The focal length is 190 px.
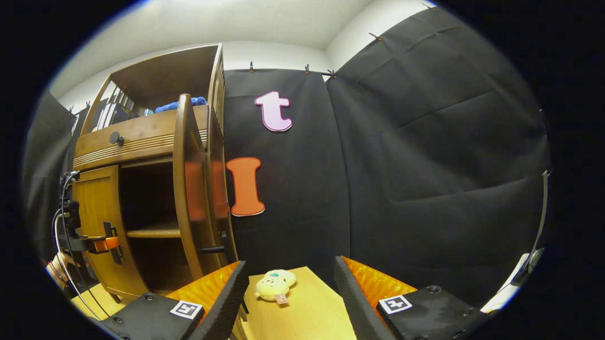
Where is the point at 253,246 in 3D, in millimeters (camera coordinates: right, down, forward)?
(-245, 435, 815)

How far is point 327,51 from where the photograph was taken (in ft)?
7.211

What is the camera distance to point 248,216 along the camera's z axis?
83.5cm

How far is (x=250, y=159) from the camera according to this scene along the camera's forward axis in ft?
2.892

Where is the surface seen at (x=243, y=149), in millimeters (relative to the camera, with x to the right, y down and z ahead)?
(-297, -121, 882)

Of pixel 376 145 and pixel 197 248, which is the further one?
pixel 376 145

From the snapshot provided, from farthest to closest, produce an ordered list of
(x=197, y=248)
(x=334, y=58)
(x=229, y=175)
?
(x=334, y=58)
(x=229, y=175)
(x=197, y=248)

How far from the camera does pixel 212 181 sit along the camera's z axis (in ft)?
1.428

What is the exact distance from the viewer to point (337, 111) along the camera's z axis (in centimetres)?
109.1

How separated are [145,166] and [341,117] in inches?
40.72

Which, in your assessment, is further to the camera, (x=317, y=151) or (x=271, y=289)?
(x=317, y=151)

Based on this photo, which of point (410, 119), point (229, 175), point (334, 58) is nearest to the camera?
point (410, 119)

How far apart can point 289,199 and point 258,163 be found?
0.260 m

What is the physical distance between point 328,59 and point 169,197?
8.904 feet

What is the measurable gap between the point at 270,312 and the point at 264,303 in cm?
7.4

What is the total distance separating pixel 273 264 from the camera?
0.828m

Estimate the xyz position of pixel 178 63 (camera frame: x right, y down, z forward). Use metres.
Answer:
(-0.547, -0.583, 0.554)

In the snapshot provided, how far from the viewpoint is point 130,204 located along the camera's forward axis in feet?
1.783

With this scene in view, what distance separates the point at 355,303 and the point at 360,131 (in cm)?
97.7

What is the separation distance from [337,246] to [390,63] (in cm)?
116.5

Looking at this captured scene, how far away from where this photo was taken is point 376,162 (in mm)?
846

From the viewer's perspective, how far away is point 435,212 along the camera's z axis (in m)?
0.548

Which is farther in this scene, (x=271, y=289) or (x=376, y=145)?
(x=376, y=145)
